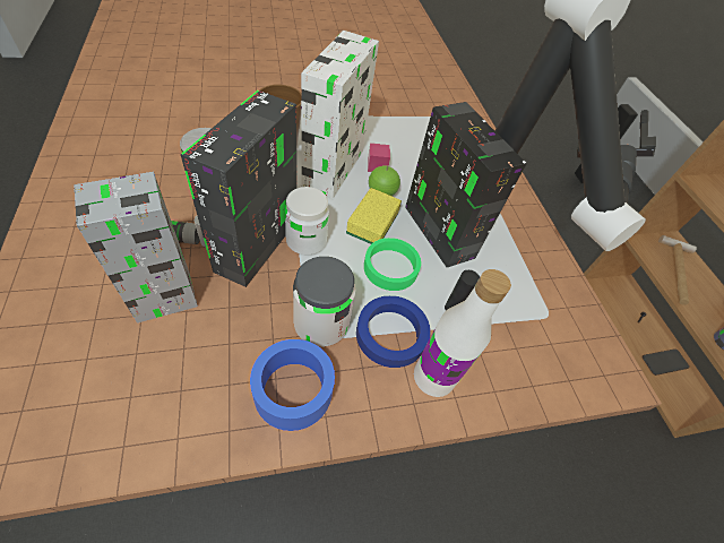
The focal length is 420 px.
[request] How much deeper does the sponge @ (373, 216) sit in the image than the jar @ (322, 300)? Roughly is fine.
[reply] About 0.21m.
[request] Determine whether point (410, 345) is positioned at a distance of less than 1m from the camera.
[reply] Yes.
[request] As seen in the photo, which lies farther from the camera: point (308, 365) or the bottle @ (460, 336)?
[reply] Point (308, 365).
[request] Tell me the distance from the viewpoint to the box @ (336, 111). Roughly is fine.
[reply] About 0.63m.
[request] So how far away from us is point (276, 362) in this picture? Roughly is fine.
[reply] About 0.55m.
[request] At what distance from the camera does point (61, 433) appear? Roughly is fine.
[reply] About 0.49m.
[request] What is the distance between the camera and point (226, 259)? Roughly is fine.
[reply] About 0.60m.
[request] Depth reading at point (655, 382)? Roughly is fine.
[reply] About 1.44m.
